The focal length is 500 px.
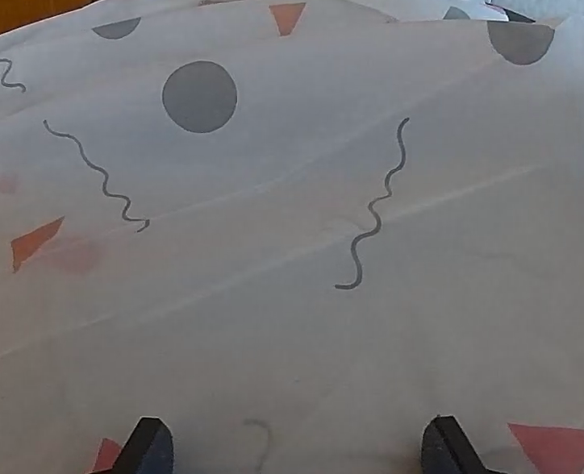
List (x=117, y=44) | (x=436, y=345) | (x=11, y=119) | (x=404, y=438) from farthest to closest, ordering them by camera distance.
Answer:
(x=117, y=44)
(x=11, y=119)
(x=436, y=345)
(x=404, y=438)

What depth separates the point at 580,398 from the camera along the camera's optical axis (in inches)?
4.74

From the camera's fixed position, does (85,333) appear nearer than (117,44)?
Yes

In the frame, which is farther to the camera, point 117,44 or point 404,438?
point 117,44

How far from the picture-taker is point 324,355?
13.6 cm

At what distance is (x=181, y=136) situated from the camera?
0.665ft

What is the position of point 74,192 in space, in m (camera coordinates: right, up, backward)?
(-0.095, 0.021, -0.204)

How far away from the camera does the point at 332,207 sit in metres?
0.182

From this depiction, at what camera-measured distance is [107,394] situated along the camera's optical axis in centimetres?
12.8

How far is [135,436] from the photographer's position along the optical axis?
0.330 feet

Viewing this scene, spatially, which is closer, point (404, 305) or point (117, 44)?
point (404, 305)

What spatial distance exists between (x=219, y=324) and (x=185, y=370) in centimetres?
1.8

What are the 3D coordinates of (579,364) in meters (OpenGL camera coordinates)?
(0.088, -0.037, -0.129)

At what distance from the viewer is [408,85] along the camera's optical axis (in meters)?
0.190

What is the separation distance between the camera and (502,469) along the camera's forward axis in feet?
0.352

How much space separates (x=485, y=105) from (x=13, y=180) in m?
0.217

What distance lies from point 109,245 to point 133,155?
50 mm

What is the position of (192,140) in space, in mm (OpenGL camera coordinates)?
(-41, 41, -202)

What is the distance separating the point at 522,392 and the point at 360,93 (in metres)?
0.127

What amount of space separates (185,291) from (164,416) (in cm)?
4.5

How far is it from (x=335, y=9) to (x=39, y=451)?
11.53 inches

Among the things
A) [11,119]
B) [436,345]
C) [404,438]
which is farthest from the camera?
[11,119]

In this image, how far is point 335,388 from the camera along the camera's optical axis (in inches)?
5.04
